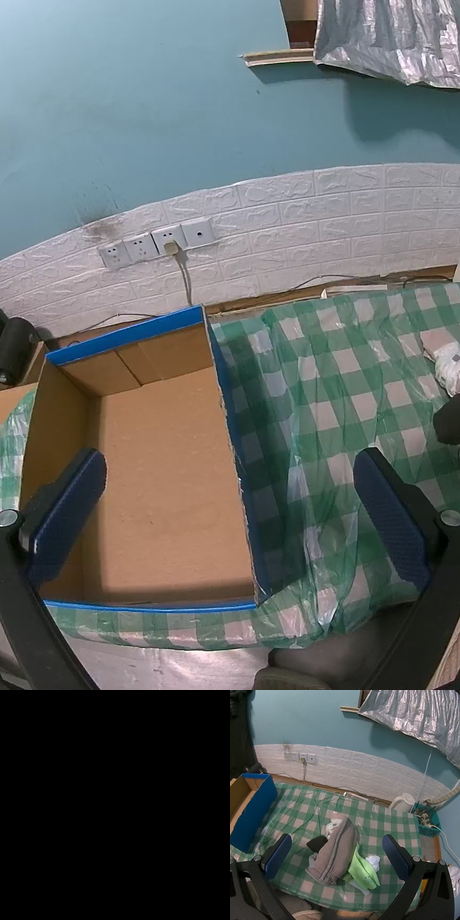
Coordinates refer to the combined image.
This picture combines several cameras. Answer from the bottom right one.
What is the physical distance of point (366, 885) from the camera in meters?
0.23

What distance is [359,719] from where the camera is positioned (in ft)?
1.75

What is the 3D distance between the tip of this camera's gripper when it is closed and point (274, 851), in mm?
77

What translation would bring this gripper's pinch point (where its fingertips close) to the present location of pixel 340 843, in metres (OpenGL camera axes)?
(-0.004, -0.064, -0.142)

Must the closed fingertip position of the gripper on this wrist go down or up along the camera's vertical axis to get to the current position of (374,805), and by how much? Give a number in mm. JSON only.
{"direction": "up", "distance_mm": 31}

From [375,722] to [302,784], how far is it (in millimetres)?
863

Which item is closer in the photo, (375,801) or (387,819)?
(387,819)

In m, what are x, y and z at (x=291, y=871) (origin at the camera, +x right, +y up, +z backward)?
(-0.150, -0.196, -0.246)

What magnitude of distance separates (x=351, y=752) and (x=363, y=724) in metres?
0.23

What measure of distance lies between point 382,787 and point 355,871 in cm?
76.9

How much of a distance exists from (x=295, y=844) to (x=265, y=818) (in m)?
0.17

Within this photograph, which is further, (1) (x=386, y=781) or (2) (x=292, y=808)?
(1) (x=386, y=781)

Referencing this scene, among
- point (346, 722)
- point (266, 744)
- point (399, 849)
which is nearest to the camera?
point (399, 849)

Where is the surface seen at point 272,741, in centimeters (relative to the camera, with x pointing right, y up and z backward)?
(-66.9, 60.7, -72.5)

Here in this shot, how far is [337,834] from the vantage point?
0.28 m

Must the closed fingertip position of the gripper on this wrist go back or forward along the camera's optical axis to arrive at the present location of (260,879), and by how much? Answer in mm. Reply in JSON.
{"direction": "back", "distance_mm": 91}

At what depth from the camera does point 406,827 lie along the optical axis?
0.40m

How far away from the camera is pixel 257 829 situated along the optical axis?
0.31m

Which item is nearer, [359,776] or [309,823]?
[309,823]

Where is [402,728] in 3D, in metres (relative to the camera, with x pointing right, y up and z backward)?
(0.345, 0.438, -0.451)

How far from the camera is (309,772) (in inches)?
36.99

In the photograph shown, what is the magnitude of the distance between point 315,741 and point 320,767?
0.24 m

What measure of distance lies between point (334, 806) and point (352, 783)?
548 mm

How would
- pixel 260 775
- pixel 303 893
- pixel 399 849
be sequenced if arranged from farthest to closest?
pixel 260 775
pixel 303 893
pixel 399 849

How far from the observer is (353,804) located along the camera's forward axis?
0.44m

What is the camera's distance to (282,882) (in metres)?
0.21

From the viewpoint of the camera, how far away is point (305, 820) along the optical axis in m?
0.38
